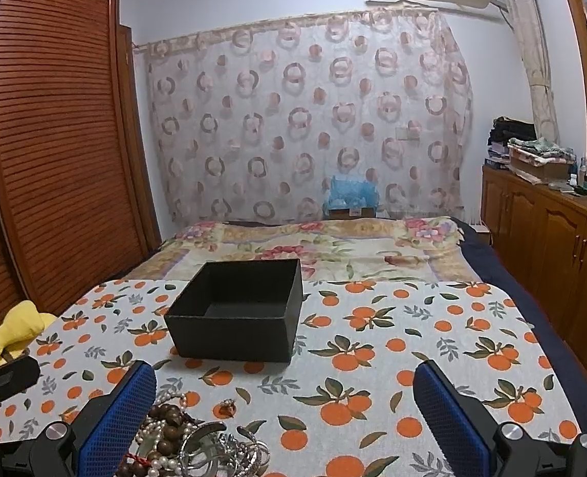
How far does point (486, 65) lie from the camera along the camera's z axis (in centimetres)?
169.8

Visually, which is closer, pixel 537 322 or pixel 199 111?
pixel 537 322

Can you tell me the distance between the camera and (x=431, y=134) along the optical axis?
194.1 centimetres

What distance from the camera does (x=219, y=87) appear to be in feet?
6.70

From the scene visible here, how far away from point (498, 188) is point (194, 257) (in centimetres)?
191.4

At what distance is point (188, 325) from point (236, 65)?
2163 mm

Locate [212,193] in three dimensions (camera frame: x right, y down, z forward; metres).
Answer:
(-0.606, -0.346, 2.318)

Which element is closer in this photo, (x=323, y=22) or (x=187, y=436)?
(x=187, y=436)

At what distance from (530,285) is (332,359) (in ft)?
5.57

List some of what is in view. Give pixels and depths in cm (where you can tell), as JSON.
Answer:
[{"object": "small ring", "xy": [229, 406]}, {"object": "jewelry", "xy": [195, 464], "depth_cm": 18.9}, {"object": "silver bangles", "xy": [221, 454]}, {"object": "open black box", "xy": [236, 310]}, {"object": "orange-print cloth", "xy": [390, 392], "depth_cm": 24.7}]

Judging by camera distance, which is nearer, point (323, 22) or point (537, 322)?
point (537, 322)

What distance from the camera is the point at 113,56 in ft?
3.63

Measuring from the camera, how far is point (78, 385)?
10.68 inches

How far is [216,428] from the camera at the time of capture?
21.2 cm

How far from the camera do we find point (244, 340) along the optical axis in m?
0.29

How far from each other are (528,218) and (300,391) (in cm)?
177.3

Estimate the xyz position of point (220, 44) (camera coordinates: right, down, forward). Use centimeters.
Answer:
(-50.9, -142.6, 193.0)

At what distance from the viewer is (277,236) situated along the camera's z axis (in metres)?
1.50
